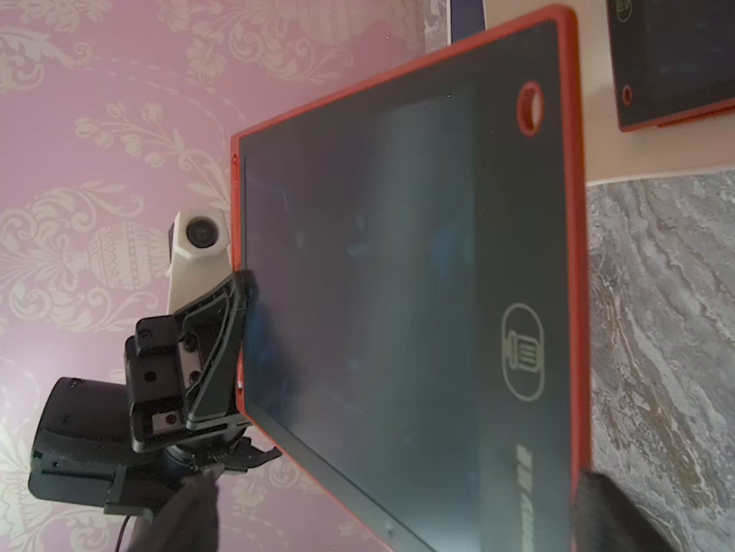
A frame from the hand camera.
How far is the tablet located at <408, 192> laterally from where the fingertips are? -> Right 0.4 centimetres
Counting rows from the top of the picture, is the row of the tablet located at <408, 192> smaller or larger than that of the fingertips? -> Smaller
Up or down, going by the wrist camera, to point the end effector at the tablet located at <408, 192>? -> Up
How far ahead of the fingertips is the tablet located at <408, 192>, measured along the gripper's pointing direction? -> 8.8 centimetres
